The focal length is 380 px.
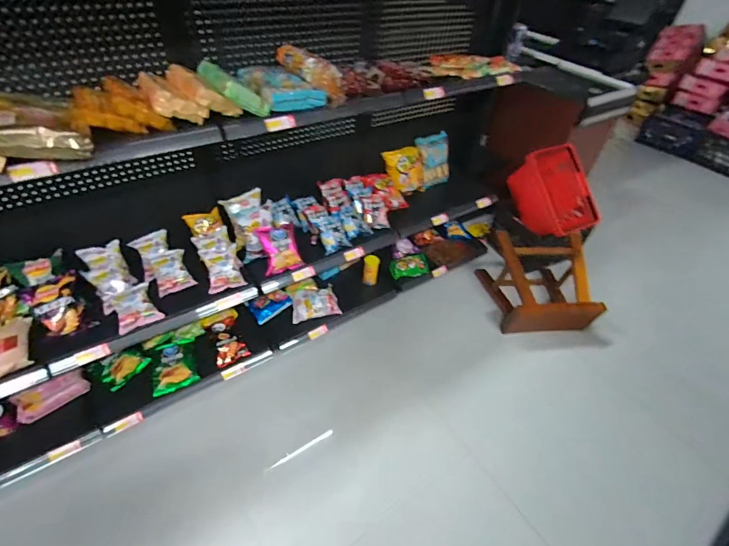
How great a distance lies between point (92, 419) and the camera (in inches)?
57.47

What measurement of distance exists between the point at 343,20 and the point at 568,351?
68.66 inches

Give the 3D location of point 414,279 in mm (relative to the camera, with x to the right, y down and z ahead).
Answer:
(263, 33, 2005)

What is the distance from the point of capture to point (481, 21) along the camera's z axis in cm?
177.4

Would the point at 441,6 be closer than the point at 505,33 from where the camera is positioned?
Yes

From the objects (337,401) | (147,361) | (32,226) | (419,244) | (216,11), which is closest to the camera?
(216,11)

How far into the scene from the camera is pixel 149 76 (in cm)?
110.9

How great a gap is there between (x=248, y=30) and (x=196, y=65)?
0.676 ft

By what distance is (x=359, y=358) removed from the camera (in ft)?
6.081

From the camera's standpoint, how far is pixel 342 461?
5.664 ft

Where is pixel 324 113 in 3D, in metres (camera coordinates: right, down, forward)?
(-0.139, -0.555, 1.326)

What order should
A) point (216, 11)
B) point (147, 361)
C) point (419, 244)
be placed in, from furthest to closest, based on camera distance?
point (419, 244)
point (147, 361)
point (216, 11)

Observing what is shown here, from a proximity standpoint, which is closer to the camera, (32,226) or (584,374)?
(32,226)

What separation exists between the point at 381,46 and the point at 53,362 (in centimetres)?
160.8

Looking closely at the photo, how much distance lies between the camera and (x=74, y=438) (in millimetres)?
1414

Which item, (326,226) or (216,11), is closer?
(216,11)

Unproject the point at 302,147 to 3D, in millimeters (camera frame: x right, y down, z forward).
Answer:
(-267, -543, 1641)

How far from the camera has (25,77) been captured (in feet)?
3.290

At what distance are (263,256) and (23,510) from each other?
1.250 meters

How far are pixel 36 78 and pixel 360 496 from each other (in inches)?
72.71

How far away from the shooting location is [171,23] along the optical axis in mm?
1098

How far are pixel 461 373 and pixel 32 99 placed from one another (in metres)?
1.927

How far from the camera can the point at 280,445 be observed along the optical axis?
1.654 m
